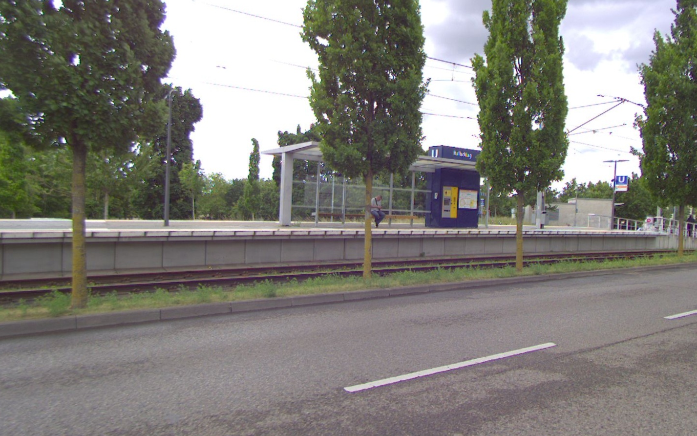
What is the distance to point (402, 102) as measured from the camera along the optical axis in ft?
30.9

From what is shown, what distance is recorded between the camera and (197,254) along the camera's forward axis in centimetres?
1413

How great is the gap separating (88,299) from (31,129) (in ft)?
9.06

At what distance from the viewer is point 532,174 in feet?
42.2

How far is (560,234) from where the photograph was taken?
78.4ft

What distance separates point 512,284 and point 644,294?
7.99 ft

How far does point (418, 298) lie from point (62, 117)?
6035 millimetres

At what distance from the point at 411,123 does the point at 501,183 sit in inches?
159

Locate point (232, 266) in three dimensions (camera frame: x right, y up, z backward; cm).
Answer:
(-318, -126, -1327)

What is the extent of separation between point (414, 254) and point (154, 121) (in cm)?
1214

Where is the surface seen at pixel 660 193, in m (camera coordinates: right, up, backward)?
(12.97, 0.99, -19.66)

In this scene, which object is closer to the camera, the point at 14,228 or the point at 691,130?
the point at 14,228

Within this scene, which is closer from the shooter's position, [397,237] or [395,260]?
[395,260]

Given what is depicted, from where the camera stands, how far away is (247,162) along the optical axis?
106 feet

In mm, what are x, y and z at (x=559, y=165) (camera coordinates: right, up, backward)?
(5625, 1321, -12634)

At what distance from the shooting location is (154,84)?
26.7 feet

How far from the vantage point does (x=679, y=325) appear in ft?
22.0

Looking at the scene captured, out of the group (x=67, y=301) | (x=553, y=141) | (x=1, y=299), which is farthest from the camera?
(x=553, y=141)

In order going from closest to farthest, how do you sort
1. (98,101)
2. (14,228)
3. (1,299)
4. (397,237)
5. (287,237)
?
(98,101) → (1,299) → (14,228) → (287,237) → (397,237)

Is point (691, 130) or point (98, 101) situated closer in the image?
point (98, 101)

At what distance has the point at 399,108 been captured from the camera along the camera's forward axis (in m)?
9.45

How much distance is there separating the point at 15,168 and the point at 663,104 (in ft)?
99.1

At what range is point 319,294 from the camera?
815 centimetres
